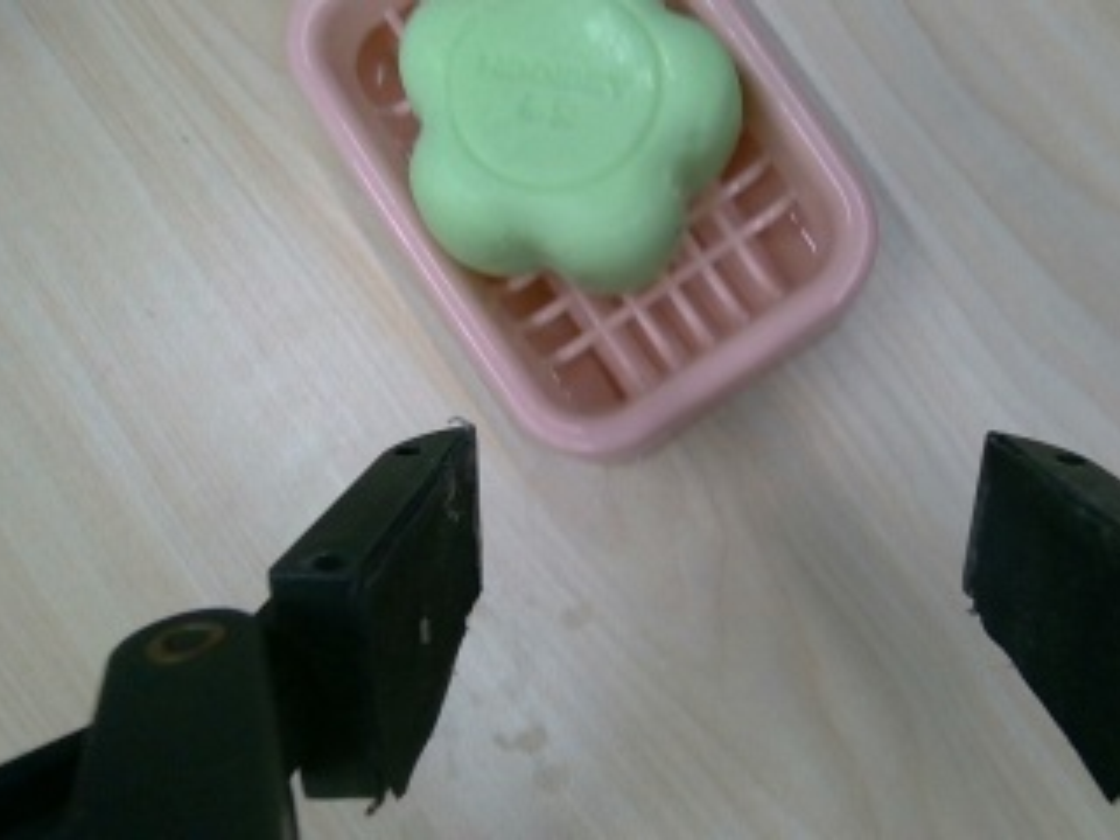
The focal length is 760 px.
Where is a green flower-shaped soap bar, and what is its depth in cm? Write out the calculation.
Position in the image: (572, 92)
Edges: (418, 147), (729, 147)
Span in the image = 729 - 418 = 311 px
Actual span: about 5.7 cm
Distance = focal length * actual span / span in the image = 760 * 5.7 / 311 = 13.9 cm
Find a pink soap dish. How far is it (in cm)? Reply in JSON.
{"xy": [607, 369], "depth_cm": 16.8}
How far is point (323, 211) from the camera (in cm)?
19.0
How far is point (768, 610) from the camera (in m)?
0.179
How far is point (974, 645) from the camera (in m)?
0.176
